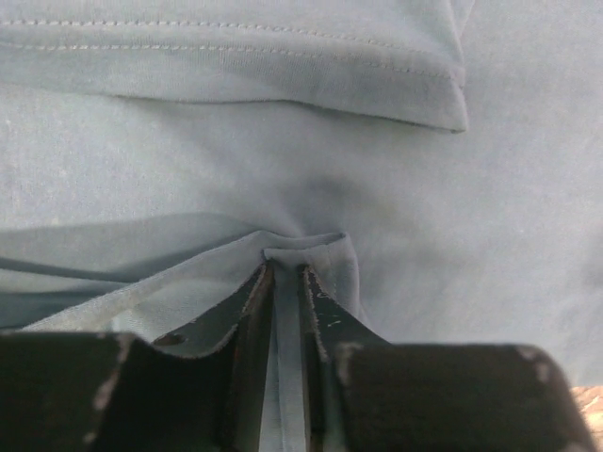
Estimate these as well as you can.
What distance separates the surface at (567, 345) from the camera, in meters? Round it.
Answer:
approx. 0.21 meters
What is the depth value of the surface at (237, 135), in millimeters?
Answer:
approx. 135 millimeters
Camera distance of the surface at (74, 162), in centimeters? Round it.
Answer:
approx. 13 centimeters
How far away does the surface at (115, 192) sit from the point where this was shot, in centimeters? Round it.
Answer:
approx. 13 centimeters
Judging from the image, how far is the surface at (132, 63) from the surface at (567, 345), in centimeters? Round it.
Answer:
approx. 26 centimeters
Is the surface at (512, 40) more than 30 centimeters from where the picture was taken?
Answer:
no
